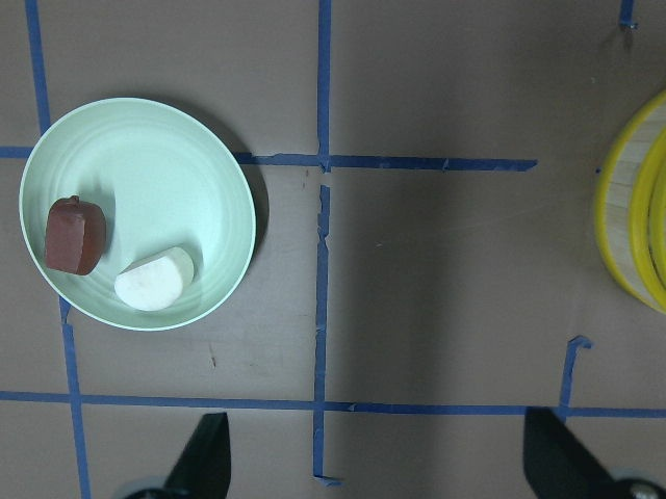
The plate at 168,186 is roughly 0.198m across.
The estimated depth of the plate at 168,186 from the camera is 0.421m.
